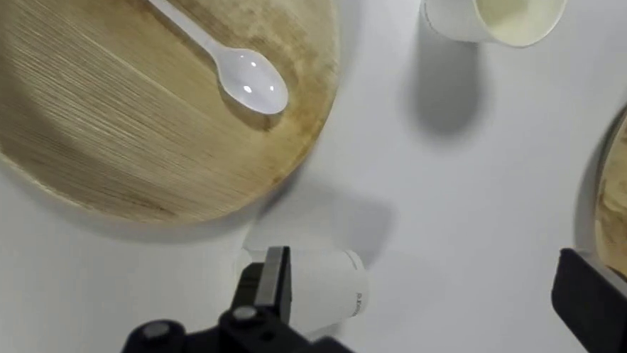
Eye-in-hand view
Prompt: What's the 3D distance the cup at (324,287) to pixel (466,53)? In metres, please. Roughly is fine. Reply in plain English.
Response: The distance separating the cup at (324,287) and pixel (466,53) is roughly 0.23 m.

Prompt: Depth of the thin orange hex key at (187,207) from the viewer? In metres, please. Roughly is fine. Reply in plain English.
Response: I can't spot any thin orange hex key.

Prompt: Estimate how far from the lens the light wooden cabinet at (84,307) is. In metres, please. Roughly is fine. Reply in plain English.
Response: I don't see the light wooden cabinet anywhere in the frame.

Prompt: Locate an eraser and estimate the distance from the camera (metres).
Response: I can't answer that: there isn't an eraser in the photo.

